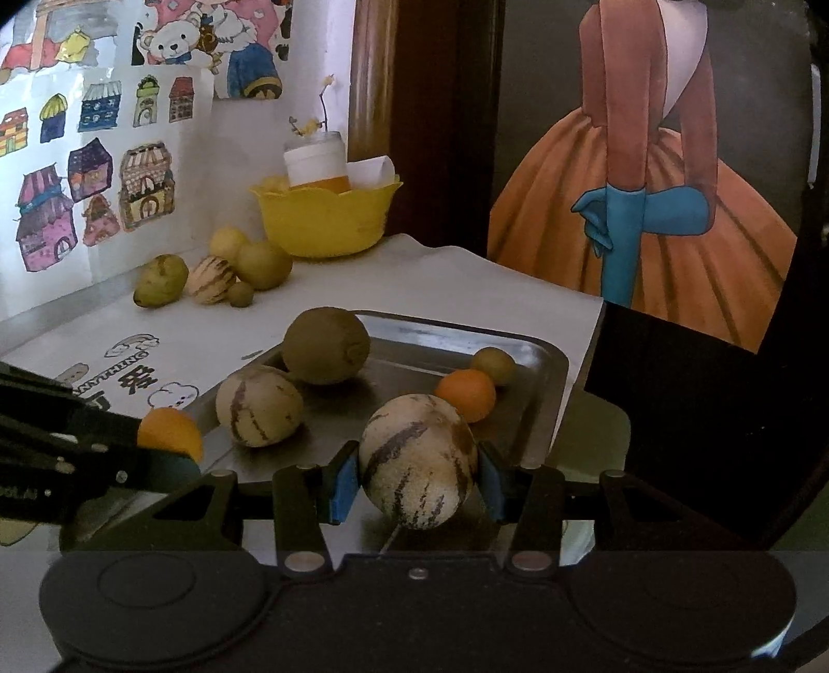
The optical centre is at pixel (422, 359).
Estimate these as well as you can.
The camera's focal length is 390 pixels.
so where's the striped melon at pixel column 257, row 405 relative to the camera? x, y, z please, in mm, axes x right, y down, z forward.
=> (-83, 25, 186)
